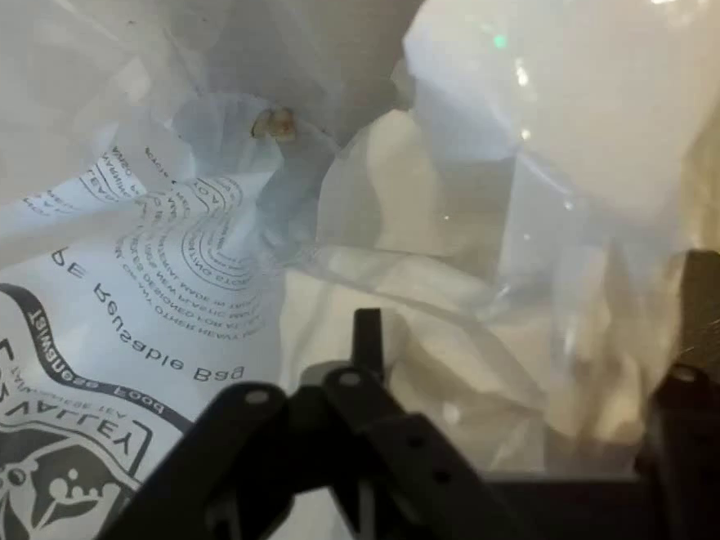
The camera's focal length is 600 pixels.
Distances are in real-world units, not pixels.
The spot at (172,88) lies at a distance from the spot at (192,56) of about 2.7 centimeters.
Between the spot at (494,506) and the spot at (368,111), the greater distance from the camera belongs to the spot at (368,111).
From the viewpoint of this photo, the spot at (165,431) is 18.9 centimeters away.
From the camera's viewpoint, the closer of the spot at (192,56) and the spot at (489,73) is the spot at (489,73).
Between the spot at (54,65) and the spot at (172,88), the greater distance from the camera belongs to the spot at (172,88).
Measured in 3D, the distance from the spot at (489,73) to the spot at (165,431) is 14.7 centimeters.
